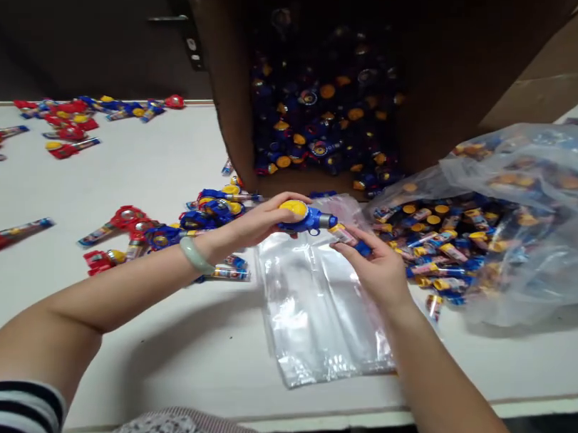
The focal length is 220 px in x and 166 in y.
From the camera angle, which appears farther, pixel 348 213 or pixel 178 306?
pixel 348 213

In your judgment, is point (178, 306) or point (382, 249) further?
point (178, 306)

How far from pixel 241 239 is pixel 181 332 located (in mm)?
266

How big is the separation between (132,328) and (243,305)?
0.184 metres

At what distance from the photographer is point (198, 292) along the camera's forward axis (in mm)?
430

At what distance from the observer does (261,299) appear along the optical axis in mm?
419

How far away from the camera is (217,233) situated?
0.287 m

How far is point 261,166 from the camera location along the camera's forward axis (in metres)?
0.595

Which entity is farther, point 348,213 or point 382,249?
point 348,213

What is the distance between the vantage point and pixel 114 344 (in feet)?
1.243

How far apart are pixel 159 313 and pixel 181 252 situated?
224mm

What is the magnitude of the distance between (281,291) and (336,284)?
10.5 centimetres

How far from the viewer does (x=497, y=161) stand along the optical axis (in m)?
0.325

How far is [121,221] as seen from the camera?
0.492 m

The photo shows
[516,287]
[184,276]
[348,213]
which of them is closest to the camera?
[184,276]

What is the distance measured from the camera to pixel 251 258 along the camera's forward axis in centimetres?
46.8

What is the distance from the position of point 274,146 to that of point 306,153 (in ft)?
0.282

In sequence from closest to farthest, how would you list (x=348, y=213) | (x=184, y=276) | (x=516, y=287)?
(x=184, y=276) < (x=516, y=287) < (x=348, y=213)

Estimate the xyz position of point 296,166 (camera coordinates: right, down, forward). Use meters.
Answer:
(0.021, -0.187, 0.622)

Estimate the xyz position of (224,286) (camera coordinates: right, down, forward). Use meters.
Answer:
(-0.120, 0.172, 0.437)

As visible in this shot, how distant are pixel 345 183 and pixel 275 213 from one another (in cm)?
38.0

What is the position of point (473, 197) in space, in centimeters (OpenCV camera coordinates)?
(36.0, -5.0, 44.1)

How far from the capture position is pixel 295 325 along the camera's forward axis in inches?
15.28
